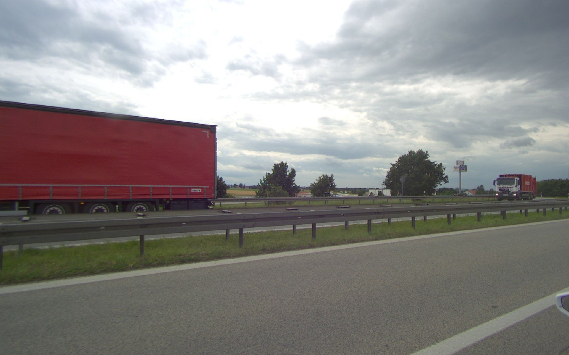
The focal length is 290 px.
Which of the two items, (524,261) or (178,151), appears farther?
(178,151)

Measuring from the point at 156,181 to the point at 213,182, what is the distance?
7.54 ft

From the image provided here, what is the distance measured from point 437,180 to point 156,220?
201ft

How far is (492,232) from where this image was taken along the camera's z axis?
8.35 meters

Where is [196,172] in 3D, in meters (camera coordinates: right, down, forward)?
(-3.82, -0.27, 12.33)

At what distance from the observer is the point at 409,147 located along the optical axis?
60.9 m

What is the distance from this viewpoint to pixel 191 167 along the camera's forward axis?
483 inches

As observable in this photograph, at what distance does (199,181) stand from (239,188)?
1766 mm

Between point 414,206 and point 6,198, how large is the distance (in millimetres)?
13152

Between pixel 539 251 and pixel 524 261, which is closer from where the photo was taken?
pixel 524 261

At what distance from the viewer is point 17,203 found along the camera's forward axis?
975 cm

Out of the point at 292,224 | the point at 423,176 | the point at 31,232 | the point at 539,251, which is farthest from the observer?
the point at 423,176

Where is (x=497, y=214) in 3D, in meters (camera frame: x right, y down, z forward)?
(9.06, 1.45, 12.57)

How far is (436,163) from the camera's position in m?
57.3

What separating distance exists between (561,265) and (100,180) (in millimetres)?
12989

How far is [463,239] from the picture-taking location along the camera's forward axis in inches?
287

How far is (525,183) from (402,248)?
153 ft

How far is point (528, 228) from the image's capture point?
9.18 metres

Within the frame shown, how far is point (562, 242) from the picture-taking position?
703 centimetres

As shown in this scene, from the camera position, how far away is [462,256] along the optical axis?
220 inches

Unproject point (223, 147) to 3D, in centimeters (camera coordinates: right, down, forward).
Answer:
(-280, -136, 1294)

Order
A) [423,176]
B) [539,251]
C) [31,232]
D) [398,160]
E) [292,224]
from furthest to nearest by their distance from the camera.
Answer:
[398,160] → [423,176] → [292,224] → [539,251] → [31,232]

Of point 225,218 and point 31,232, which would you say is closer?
point 31,232
